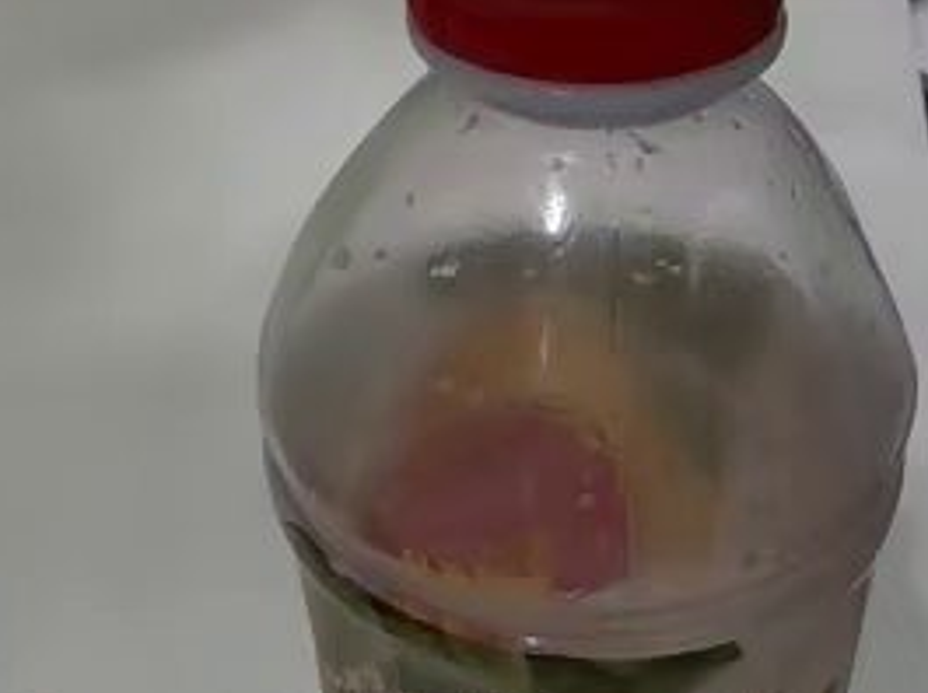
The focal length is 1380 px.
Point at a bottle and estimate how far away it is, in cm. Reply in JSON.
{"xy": [586, 442], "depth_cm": 11.8}
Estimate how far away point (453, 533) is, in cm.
12.2
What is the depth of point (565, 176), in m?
0.114
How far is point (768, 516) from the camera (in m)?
0.123
